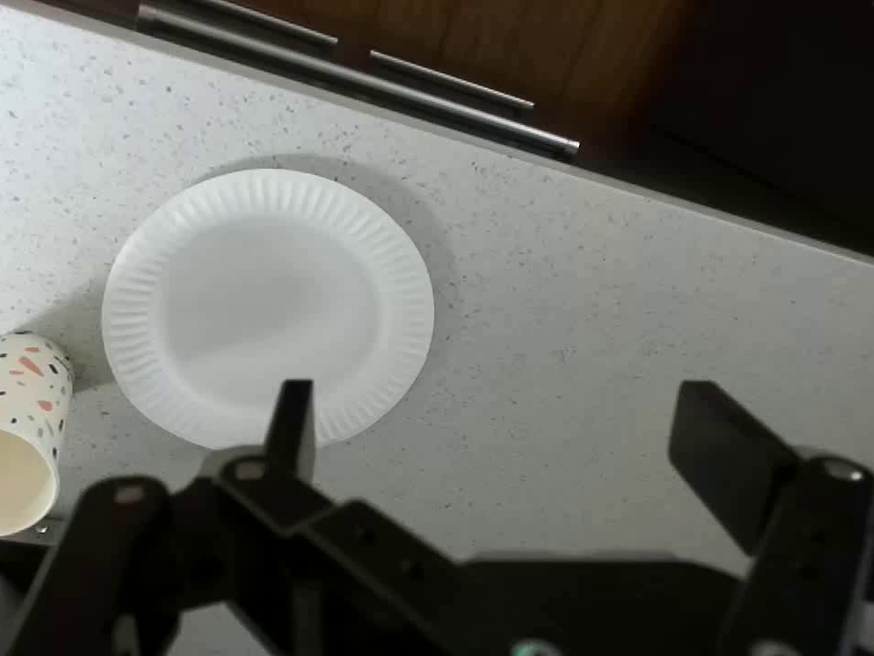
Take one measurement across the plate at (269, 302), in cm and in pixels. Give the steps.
True size: about 22.3 cm
Edge pixels: (101, 312), (434, 303)
Apparent size = sqrt((434 - 101)^2 + (312 - 303)^2) = 333 px
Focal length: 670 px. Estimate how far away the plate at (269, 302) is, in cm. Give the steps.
Distance from the camera = focal length * true size / apparent size = 670 * 22.3 / 333 = 44.9 cm
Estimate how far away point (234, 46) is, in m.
0.401
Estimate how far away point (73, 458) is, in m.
0.514
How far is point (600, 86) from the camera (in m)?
1.253
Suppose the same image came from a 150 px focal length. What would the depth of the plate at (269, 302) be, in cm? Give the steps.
Distance from the camera = focal length * true size / apparent size = 150 * 22.3 / 333 = 10.0 cm
